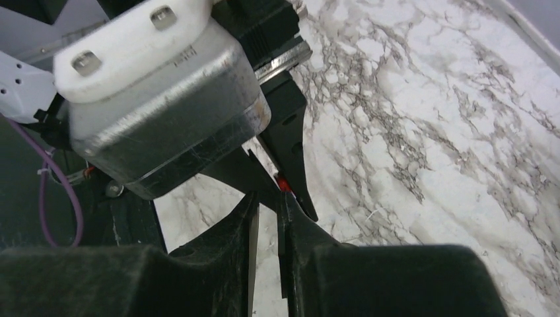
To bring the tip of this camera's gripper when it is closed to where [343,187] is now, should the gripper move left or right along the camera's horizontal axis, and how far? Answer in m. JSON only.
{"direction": "right", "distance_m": 0.101}

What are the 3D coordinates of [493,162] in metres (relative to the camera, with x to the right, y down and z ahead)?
(0.325, 0.004, 0.435)

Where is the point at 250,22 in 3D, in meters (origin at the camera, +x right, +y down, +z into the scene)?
(-0.007, -0.031, 0.065)

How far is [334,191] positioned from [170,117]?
0.40 metres

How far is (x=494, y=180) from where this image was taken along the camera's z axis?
1.396 ft

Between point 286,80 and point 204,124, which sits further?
point 286,80

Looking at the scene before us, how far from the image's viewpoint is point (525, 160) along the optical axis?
433 mm

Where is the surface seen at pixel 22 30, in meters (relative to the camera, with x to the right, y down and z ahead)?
(-0.505, -0.254, 0.552)

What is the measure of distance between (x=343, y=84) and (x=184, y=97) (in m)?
0.48

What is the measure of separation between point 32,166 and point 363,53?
61.6 cm

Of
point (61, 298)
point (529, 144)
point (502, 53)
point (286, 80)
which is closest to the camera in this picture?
point (61, 298)

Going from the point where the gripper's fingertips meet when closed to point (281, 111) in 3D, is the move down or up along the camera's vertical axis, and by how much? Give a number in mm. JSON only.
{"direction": "up", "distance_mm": 39}

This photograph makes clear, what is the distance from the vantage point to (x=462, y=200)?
0.42 metres

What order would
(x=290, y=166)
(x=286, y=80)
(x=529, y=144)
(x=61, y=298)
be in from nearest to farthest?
(x=61, y=298) < (x=286, y=80) < (x=290, y=166) < (x=529, y=144)

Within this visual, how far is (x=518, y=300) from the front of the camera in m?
0.37

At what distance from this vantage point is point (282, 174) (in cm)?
17.0

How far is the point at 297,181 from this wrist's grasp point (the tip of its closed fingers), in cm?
3.2

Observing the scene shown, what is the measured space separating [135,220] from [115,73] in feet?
1.45

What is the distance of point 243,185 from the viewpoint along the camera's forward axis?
0.15 metres

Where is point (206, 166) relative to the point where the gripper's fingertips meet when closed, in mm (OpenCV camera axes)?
(-13, -17, -73)

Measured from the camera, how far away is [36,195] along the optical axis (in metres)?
0.47

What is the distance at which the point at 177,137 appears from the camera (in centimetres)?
6.5

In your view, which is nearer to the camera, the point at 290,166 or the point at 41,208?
the point at 290,166

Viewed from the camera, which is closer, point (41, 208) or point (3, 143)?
point (41, 208)

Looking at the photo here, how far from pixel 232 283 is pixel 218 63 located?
4.8 centimetres

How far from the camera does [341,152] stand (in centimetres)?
46.0

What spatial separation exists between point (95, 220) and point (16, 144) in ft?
0.74
